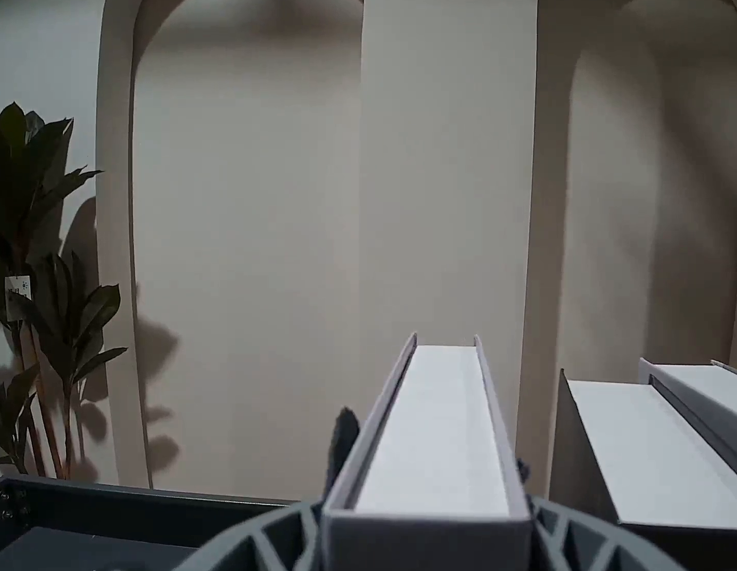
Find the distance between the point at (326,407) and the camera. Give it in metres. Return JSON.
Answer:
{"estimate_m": 1.701}
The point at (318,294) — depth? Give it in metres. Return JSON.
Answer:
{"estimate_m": 1.683}
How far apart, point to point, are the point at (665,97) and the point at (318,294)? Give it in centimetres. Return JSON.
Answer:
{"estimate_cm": 131.7}
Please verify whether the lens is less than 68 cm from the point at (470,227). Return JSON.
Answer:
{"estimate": false}
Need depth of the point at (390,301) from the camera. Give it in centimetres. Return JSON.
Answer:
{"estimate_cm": 146.7}
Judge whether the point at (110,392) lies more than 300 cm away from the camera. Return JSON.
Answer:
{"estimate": false}
